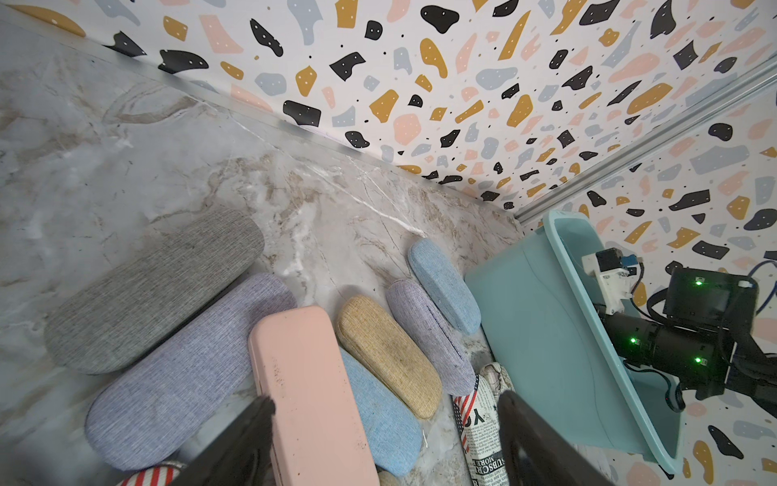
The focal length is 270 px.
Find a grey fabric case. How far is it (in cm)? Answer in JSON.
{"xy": [111, 322], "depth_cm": 18.5}
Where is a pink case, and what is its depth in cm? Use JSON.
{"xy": [322, 452], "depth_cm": 20.4}
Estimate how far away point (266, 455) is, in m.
0.088
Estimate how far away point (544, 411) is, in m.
0.353
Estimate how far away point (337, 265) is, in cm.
35.0
